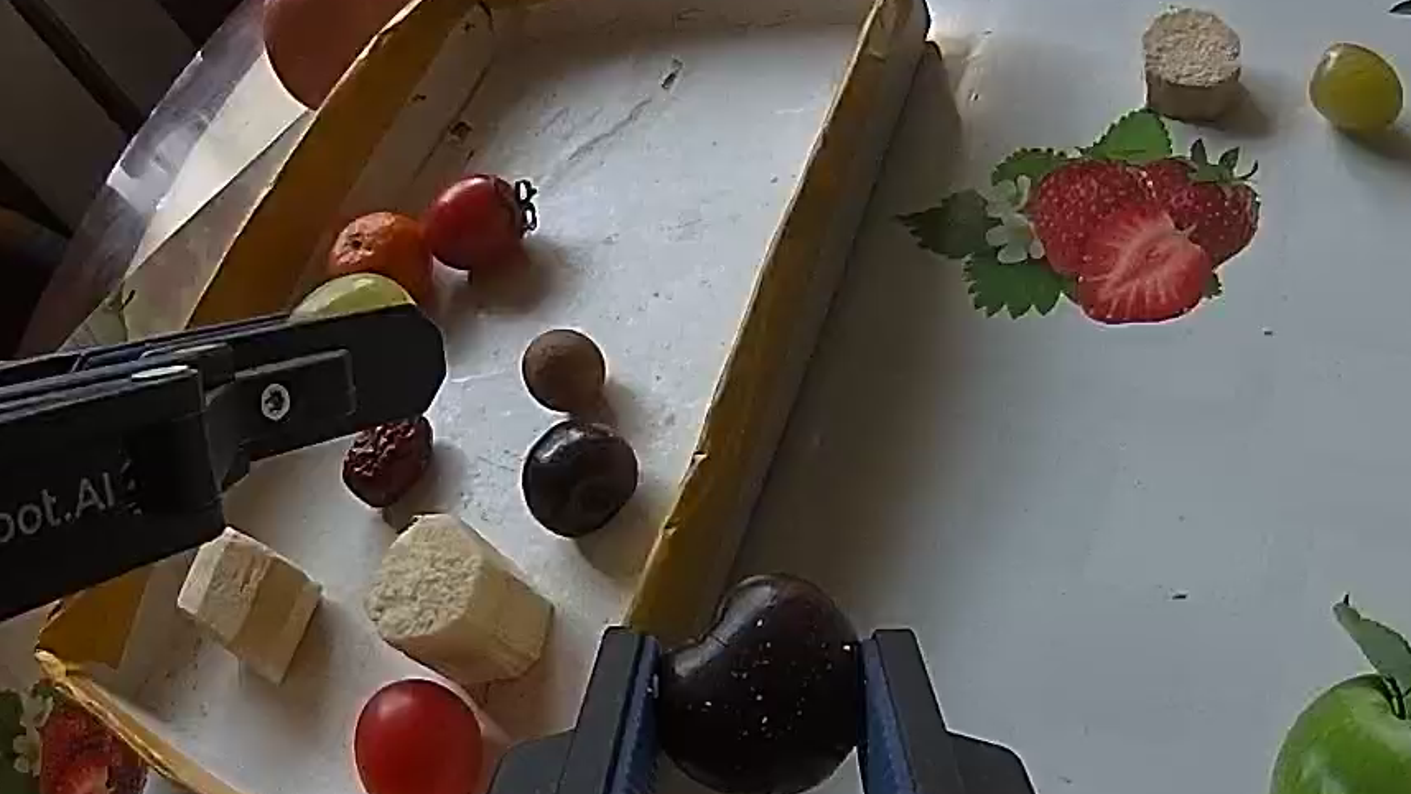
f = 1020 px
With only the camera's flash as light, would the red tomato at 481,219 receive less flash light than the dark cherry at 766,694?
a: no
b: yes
b

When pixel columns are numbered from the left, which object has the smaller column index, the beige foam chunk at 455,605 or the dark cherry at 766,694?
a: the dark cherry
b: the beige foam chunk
b

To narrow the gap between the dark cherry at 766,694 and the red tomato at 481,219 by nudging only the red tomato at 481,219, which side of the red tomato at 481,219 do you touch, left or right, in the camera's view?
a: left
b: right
a

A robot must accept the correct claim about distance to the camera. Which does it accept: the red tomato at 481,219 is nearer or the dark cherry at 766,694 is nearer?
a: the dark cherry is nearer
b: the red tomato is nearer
a

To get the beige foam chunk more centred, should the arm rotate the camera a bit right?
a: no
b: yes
a

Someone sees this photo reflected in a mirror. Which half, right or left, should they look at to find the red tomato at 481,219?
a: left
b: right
b

